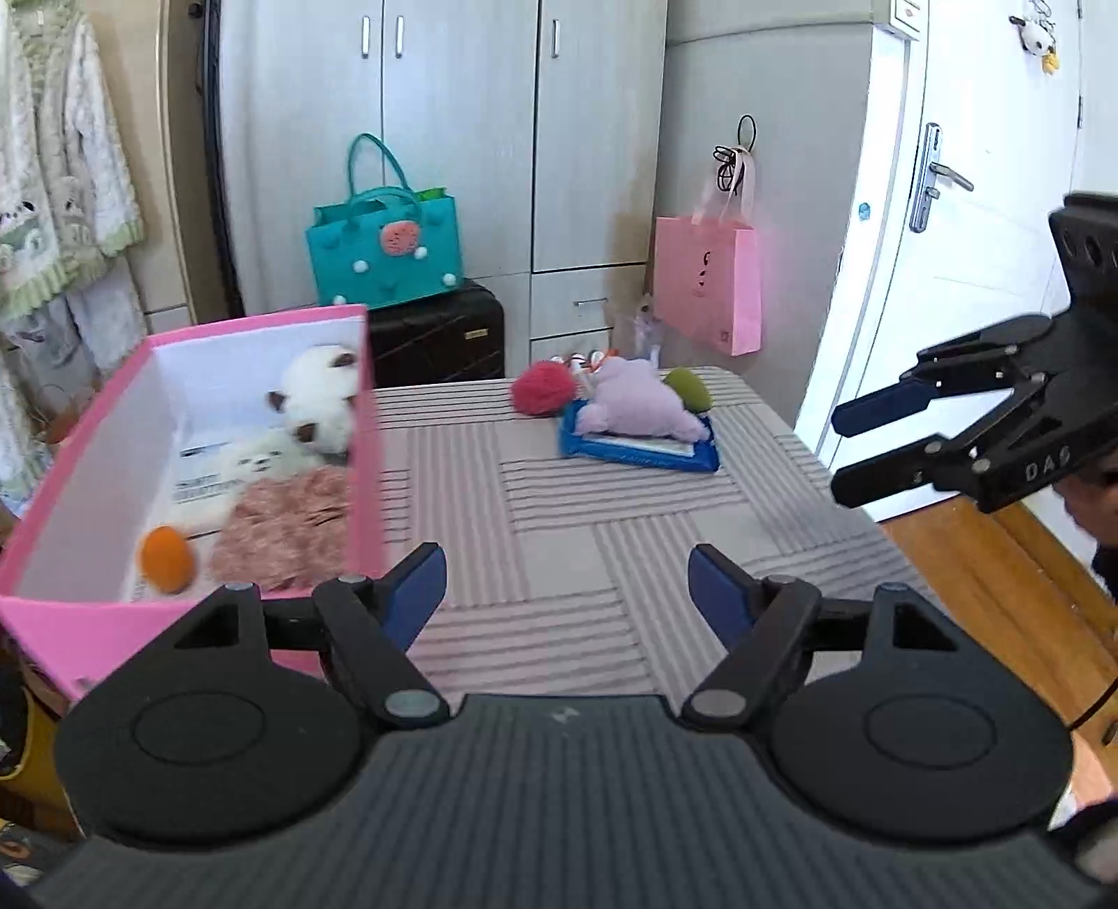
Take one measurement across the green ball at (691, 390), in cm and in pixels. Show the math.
Actual size: about 5.0 cm
Endpoints: (673, 369), (708, 410)
Size in the image = sqrt((708 - 673)^2 + (410 - 369)^2) = 54 px
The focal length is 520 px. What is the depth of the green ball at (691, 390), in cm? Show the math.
Distance = focal length * actual size / size in the image = 520 * 5.0 / 54 = 48.1 cm
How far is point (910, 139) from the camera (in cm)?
65.8
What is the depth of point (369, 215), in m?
0.86
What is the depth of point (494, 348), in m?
1.08
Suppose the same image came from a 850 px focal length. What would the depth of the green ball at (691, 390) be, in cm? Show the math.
Distance = focal length * actual size / size in the image = 850 * 5.0 / 54 = 78.7 cm
